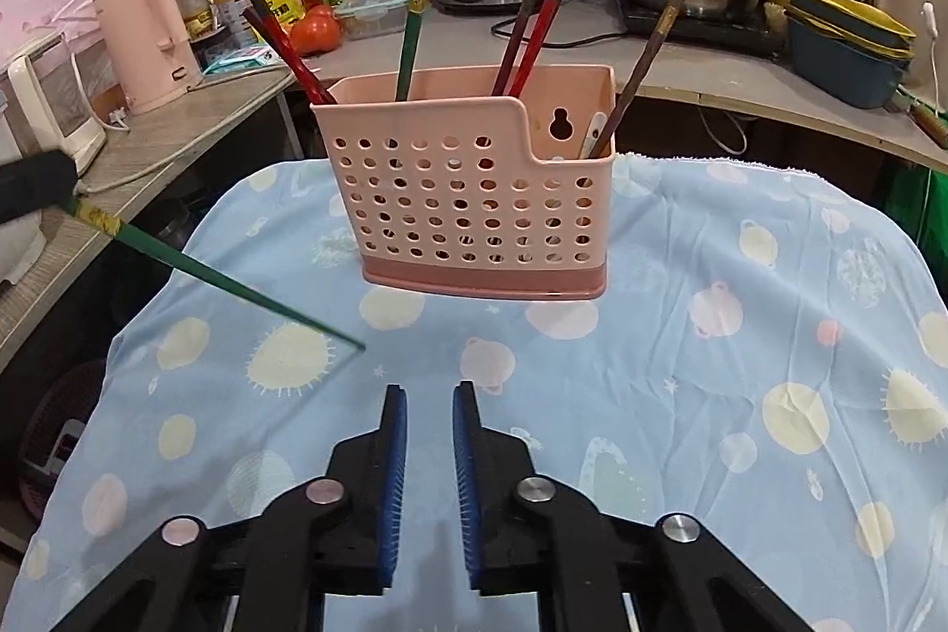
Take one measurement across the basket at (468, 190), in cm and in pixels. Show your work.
Real span ≈ 15.7 cm
Opposite edges: (463, 67), (463, 295)
Apparent span = 295 - 67 = 228 px
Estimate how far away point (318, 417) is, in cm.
28.0
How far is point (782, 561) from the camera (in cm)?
15.9
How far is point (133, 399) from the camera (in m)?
0.31
